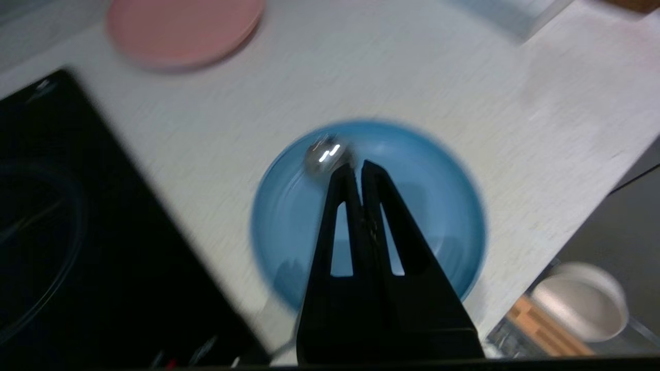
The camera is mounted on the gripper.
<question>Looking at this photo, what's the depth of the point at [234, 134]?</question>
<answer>0.350 metres</answer>
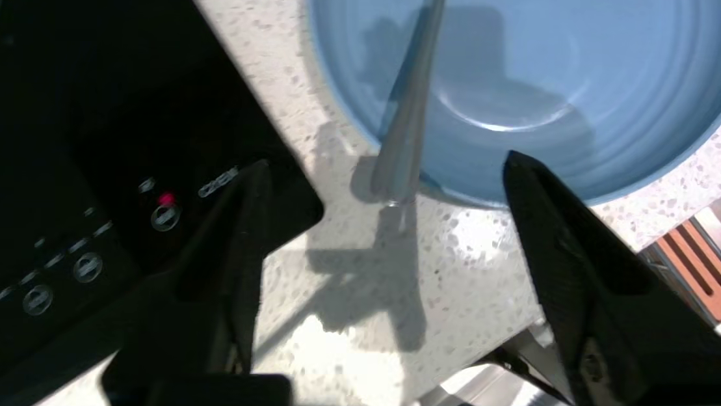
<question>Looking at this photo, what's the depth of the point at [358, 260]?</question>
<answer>0.209 metres</answer>
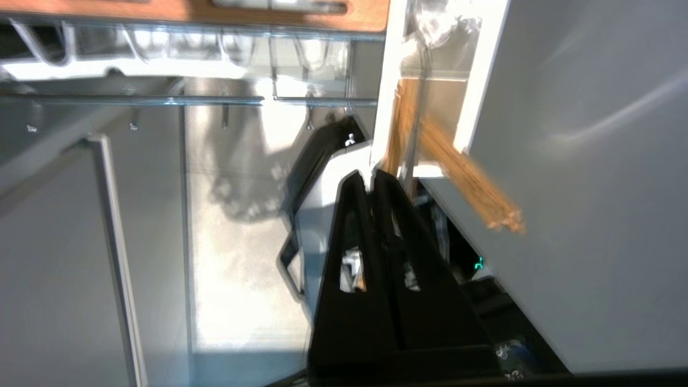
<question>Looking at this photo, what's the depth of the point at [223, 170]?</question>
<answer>0.899 metres</answer>
